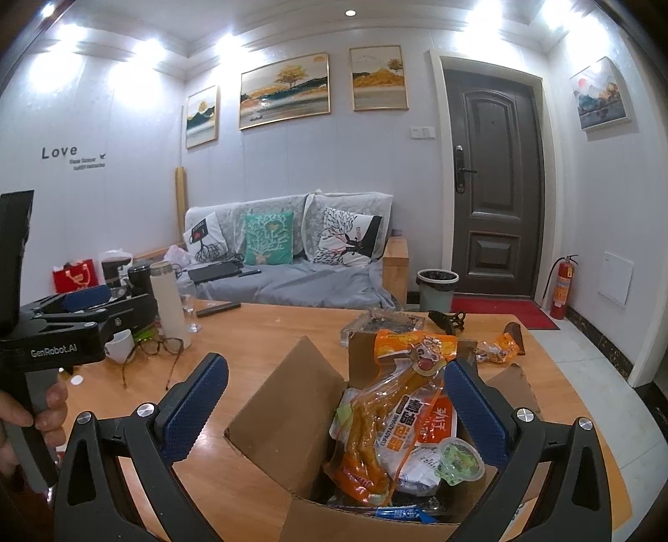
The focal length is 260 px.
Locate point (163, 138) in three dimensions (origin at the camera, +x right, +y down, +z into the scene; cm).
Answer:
(-157.2, -135.8, 171.5)

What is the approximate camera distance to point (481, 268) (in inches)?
75.13

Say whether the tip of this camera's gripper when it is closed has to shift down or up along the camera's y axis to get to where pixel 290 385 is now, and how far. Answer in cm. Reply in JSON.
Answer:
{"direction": "down", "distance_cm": 5.7}

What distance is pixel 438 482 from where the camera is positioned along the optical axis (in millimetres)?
143

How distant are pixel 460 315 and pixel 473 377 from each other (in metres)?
0.573

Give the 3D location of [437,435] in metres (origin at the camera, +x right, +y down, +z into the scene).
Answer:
(0.093, 0.133, 0.186)

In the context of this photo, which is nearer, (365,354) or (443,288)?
(365,354)

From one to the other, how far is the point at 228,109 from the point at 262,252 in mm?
1389

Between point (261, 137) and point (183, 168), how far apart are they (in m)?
0.907

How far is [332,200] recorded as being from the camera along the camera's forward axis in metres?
1.712

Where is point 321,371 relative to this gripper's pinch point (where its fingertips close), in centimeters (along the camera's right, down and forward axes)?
(-1.3, 5.7, 13.7)

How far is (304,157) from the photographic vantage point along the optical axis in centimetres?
176.9

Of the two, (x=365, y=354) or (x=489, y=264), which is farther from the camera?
(x=489, y=264)

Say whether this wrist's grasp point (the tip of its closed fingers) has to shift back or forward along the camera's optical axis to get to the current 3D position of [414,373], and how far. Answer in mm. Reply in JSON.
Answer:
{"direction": "forward", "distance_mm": 76}

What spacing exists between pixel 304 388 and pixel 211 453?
0.663 ft

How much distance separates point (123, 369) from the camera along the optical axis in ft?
1.391

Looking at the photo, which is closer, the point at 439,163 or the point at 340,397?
the point at 340,397

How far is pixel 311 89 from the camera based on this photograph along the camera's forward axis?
1558mm

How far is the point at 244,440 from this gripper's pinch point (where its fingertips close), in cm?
10.1

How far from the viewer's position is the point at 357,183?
1.743 meters

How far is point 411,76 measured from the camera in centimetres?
137.5

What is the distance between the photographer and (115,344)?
1.375ft

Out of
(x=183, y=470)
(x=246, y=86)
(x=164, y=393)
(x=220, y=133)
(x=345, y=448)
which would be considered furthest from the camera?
(x=220, y=133)

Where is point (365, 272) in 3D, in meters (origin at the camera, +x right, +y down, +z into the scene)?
(0.183, -0.065, 1.446)

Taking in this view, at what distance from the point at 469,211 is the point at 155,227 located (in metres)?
2.666

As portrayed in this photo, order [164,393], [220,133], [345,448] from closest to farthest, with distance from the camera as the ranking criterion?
[345,448] < [164,393] < [220,133]

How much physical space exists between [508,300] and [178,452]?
2.377m
